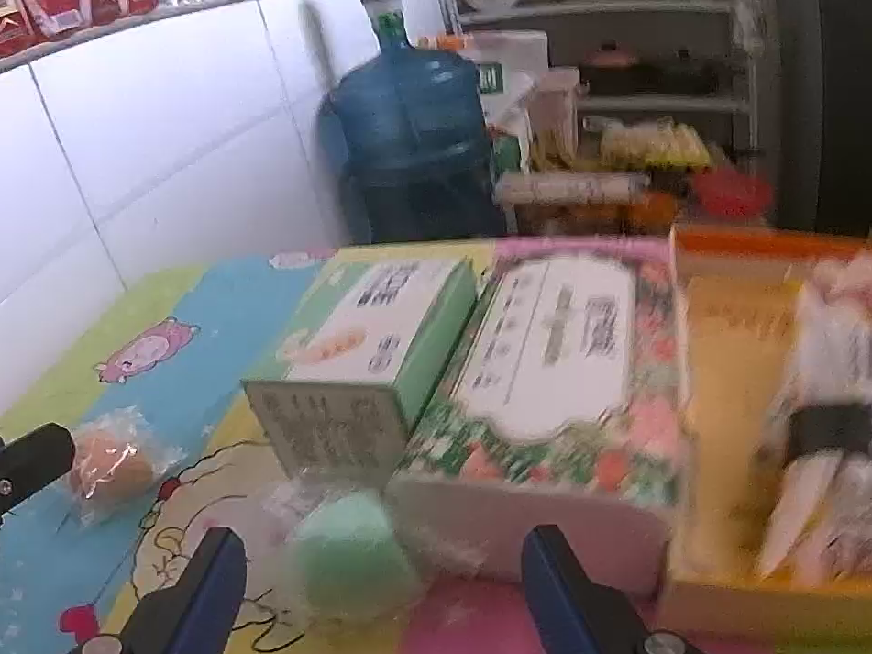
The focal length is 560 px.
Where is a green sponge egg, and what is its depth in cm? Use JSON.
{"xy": [345, 553], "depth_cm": 16.4}
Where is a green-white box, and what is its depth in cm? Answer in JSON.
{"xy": [339, 392], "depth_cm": 18.9}
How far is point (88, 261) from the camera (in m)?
0.494
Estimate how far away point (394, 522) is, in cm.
16.2
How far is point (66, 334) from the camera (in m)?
0.474
